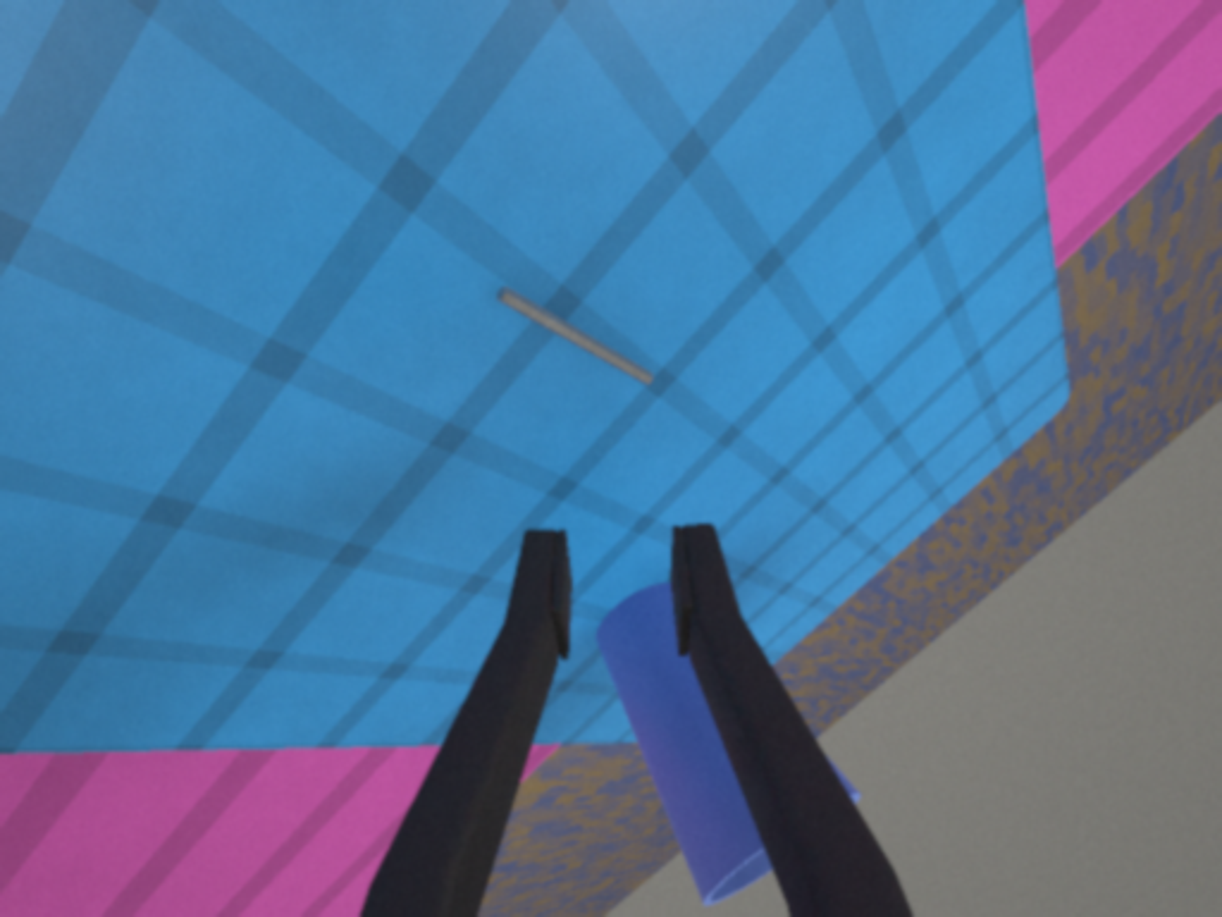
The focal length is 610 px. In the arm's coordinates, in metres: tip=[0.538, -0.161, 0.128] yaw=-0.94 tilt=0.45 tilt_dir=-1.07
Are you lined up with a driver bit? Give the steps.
Driver bit: pixel (571, 333)
Where the gripper would land: (521, 398)
Offset right in the image ≈ 0.017 m
Offset up in the image ≈ 0.020 m
Image right, in the arm's axes = (cos(yaw), sin(yaw)) = (cos(-0.94), sin(-0.94)) = (0.590, -0.808)
Image up, in the arm's axes = (-sin(yaw), cos(yaw)) = (0.808, 0.590)
Move = offset right · image right + offset up · image up = 0.017 · (0.590, -0.808) + 0.020 · (0.808, 0.590) = (0.026, -0.002) m
New position = tip + move = (0.538, -0.161) + (0.026, -0.002) = (0.564, -0.163) m
Length of the move = √(0.026² + (-0.002)²) = 0.026 m
Lined up (within 0.02 m)? 0.026 ≥ 0.02, so no
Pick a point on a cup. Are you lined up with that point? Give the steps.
Cup: pixel (683, 746)
Where the gripper would land: (521, 398)
Offset right in the image ≈ 0.023 m
Offset up in the image ≈ -0.133 m
Image right, in the arm's axes = (cos(yaw), sin(yaw)) = (cos(-0.94), sin(-0.94)) = (0.590, -0.808)
Image up, in the arm's axes = (-sin(yaw), cos(yaw)) = (0.808, 0.590)
Move = offset right · image right + offset up · image up = 0.023 · (0.590, -0.808) + (-0.133) · (0.808, 0.590) = (-0.094, -0.097) m
New position = tip + move = (0.538, -0.161) + (-0.094, -0.097) = (0.444, -0.258) m
Length of the move = √((-0.094)² + (-0.097)²) = 0.135 m
Lined up (within 0.02 m)? 0.135 ≥ 0.02, so no
